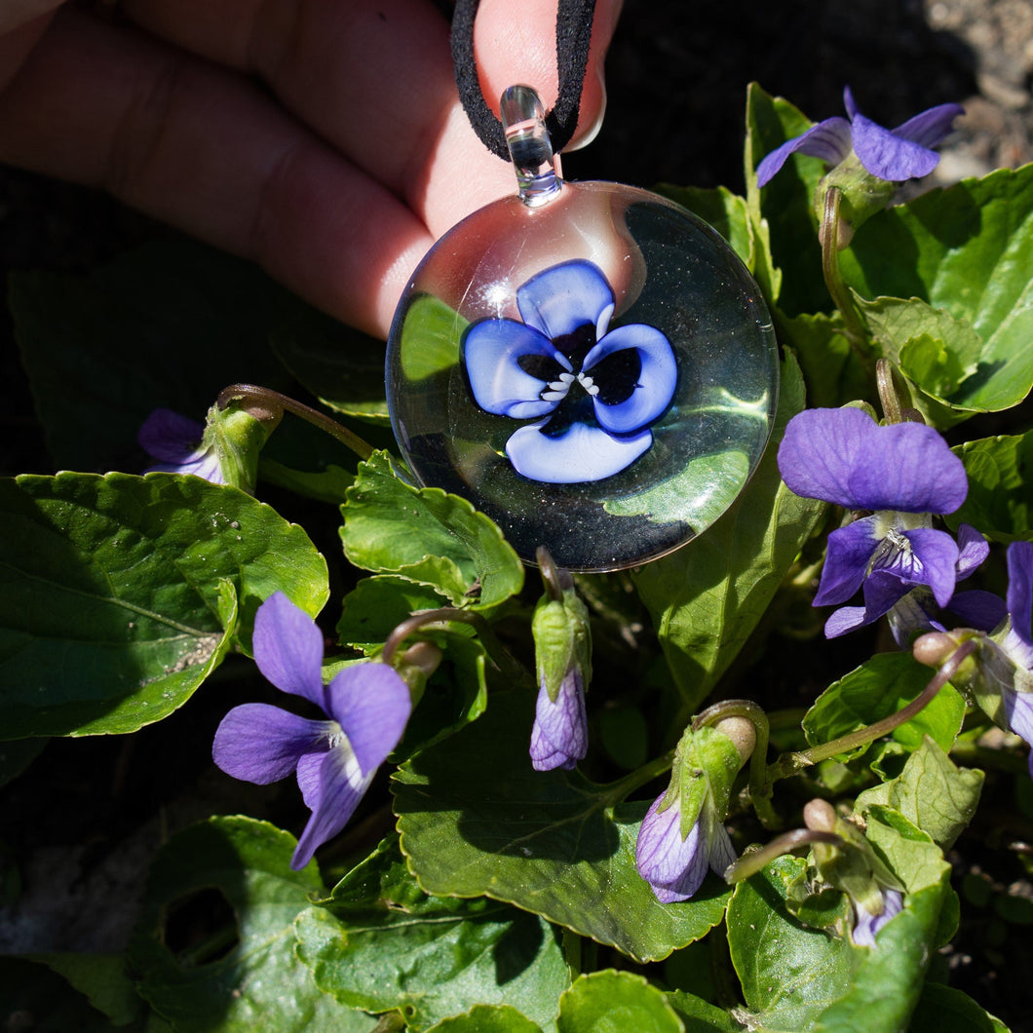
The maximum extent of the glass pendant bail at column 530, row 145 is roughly 1.0 centimetres.
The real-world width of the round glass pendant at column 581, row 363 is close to 3.3 centimetres.
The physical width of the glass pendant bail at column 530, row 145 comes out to 0.4 centimetres.
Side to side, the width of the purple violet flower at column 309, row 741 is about 1.6 centimetres.
